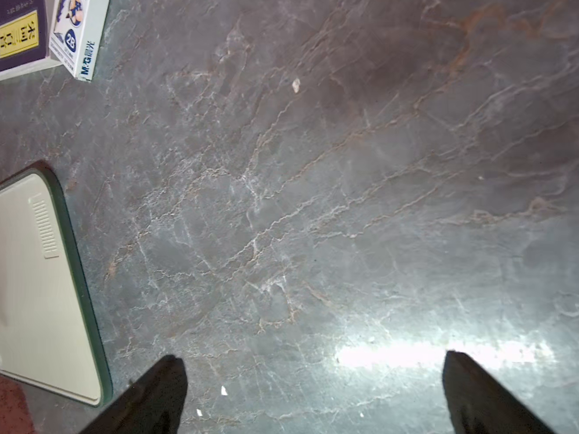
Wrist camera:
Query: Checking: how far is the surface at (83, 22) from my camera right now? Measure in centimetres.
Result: I'd say 25.5 cm.
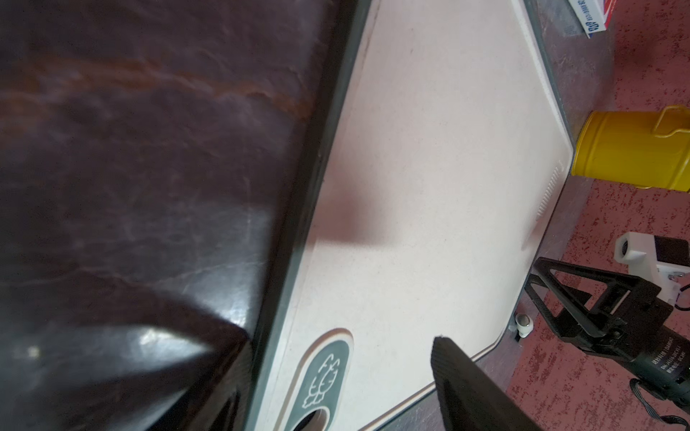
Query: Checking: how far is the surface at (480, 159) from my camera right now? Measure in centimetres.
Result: I'd say 15.8 cm.
